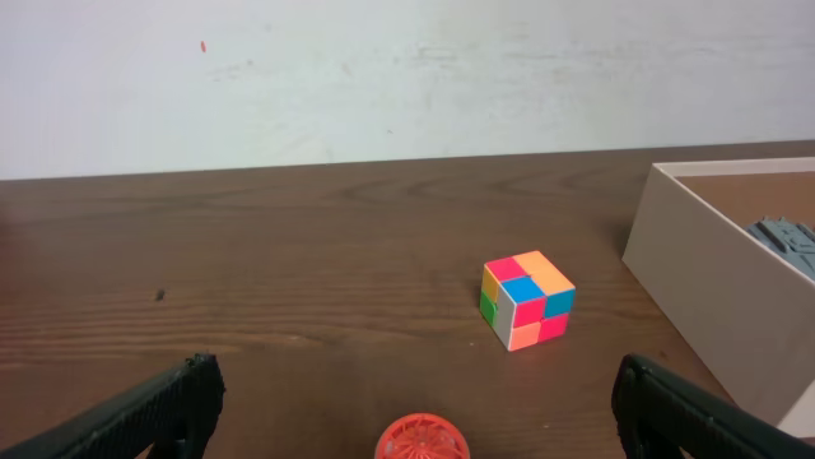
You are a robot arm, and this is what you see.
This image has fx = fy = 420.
- the multicoloured cube L/R of the fingertips: right
- the orange round toy up/down from approach axis (gripper frame) (inches; positive means down): 5
- the multicoloured cube observed depth (inches): 11
- the orange round toy forward offset from fingertips along the tool axis (inches): 3
